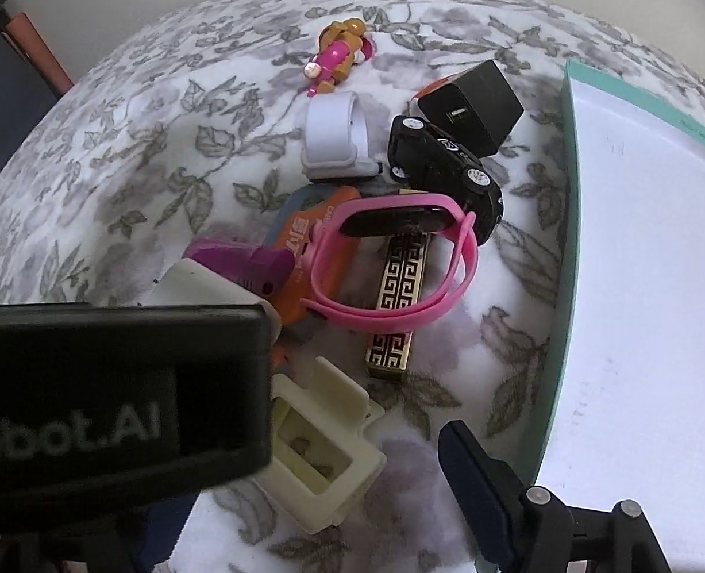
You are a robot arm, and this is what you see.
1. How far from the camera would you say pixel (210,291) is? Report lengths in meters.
0.110 meters
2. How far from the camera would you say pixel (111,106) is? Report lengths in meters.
0.325 meters
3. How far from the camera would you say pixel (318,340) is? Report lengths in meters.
0.146 meters
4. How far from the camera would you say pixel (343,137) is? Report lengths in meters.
0.139 meters
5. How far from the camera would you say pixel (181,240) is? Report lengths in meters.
0.186 meters
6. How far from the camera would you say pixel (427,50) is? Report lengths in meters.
0.239 meters
